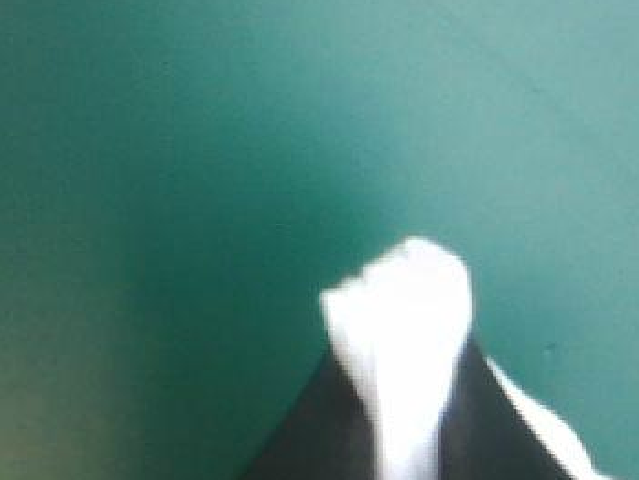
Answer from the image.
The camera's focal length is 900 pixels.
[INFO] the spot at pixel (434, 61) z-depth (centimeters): 17
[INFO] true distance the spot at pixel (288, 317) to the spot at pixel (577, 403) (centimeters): 6
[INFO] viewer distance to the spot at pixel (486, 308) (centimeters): 17
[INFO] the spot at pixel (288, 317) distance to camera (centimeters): 17
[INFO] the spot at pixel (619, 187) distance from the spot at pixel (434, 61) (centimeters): 4
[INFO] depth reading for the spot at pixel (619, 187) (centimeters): 17
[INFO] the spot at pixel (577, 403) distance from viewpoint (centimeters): 17
